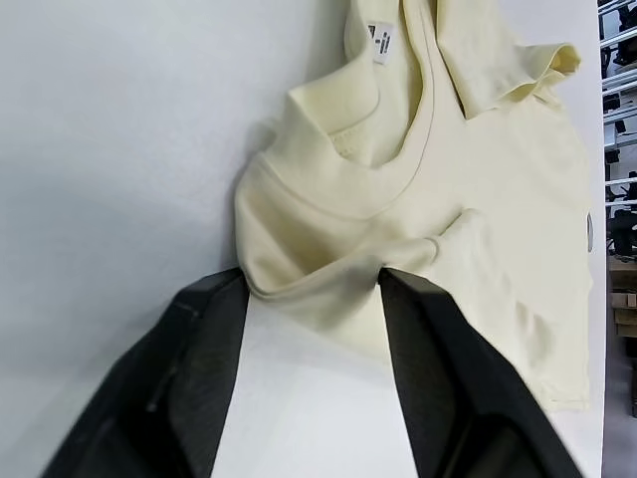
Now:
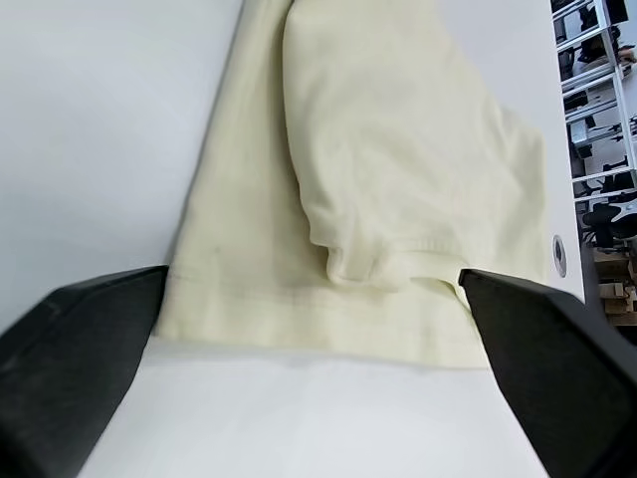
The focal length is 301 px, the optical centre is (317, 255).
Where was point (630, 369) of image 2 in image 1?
on the gripper
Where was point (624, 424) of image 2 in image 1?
on the gripper
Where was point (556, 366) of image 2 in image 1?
on the gripper
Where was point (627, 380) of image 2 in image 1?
on the gripper
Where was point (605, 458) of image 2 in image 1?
on the gripper
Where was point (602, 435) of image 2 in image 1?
on the gripper
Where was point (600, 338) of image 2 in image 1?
on the gripper
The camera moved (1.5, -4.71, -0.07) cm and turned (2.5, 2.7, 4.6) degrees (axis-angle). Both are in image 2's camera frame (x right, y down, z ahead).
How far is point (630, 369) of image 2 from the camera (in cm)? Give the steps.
Match in image 1: it moves with the camera, so can't triangulate
Depth by eye ~ 4.7 cm
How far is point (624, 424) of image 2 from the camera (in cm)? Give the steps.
Match in image 1: it moves with the camera, so can't triangulate
Depth by eye ~ 4.6 cm
